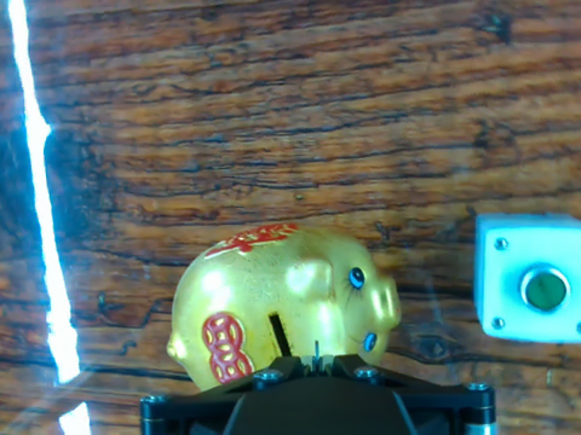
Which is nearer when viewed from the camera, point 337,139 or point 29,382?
point 337,139

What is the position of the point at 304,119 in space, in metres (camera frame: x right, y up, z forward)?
(0.011, 0.079, 0.438)

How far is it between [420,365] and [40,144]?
1.247 ft

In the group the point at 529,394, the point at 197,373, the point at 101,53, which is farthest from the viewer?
the point at 101,53

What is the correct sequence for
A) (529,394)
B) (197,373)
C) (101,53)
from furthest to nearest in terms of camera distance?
1. (101,53)
2. (529,394)
3. (197,373)

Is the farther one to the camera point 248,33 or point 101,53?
point 101,53

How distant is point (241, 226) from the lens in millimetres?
465

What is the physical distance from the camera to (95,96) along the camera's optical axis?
0.478 meters

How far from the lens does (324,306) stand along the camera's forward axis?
0.344 meters

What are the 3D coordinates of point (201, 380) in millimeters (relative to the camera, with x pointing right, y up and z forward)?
(-59, -108, 367)

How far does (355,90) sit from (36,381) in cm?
40.4

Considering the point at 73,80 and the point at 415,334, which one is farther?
the point at 73,80

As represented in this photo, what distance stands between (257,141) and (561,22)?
0.243 m

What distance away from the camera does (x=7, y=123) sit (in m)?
0.502

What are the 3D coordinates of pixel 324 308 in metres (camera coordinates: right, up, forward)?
(0.022, -0.058, 0.344)

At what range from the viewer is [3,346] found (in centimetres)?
54.0

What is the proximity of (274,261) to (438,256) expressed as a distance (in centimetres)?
14.9

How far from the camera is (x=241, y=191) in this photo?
1.510 feet

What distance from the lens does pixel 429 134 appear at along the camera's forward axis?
418mm

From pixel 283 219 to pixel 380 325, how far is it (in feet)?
0.430

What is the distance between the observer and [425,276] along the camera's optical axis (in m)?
0.435

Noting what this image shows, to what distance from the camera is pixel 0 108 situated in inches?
19.72

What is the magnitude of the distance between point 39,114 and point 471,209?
1.233ft
